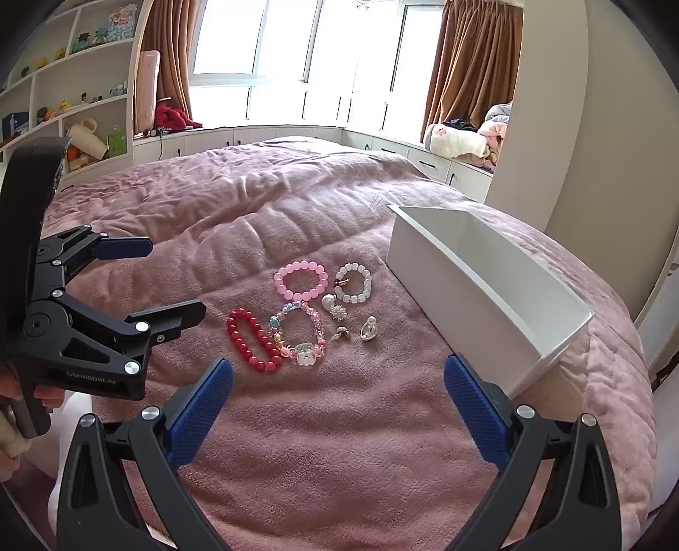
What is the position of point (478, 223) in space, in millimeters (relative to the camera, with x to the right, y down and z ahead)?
(238, -101, 394)

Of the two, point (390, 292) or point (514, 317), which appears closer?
point (514, 317)

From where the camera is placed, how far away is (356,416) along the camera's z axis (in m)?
0.218

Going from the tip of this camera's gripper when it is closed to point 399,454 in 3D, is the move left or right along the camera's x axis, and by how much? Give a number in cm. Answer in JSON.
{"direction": "right", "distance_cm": 5.0}

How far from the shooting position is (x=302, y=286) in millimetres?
346

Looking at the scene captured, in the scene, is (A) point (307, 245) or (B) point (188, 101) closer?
(A) point (307, 245)

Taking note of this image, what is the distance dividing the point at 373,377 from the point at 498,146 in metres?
1.808

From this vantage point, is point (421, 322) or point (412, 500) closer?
point (412, 500)

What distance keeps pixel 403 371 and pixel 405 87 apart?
9.145 feet

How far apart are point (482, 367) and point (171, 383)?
0.320 m

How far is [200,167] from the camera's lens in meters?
0.751

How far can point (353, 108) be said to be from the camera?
259.2cm

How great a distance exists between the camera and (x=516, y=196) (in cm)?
108.4

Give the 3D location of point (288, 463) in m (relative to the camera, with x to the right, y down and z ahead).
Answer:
(-0.042, 0.150, 0.175)

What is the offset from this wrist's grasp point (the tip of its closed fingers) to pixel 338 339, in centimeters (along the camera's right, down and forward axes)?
(-0.2, 2.9, 16.5)

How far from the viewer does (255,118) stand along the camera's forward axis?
6.714 feet

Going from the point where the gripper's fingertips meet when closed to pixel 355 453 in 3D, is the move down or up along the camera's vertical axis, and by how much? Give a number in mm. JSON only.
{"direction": "down", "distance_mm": 109}

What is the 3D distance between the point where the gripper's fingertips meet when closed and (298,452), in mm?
123

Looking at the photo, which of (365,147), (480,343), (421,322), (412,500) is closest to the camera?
(412,500)

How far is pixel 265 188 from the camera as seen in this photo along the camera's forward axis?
53.3cm

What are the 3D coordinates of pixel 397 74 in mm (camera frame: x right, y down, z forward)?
(598, -2150, 2018)

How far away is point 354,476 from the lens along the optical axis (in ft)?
0.548

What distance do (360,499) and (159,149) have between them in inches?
69.26

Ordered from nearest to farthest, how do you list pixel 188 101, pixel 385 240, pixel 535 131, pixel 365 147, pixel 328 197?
pixel 385 240 → pixel 328 197 → pixel 535 131 → pixel 188 101 → pixel 365 147

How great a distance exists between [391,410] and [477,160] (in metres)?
1.756

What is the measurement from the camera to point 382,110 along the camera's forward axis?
233.6cm

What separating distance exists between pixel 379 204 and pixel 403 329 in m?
0.353
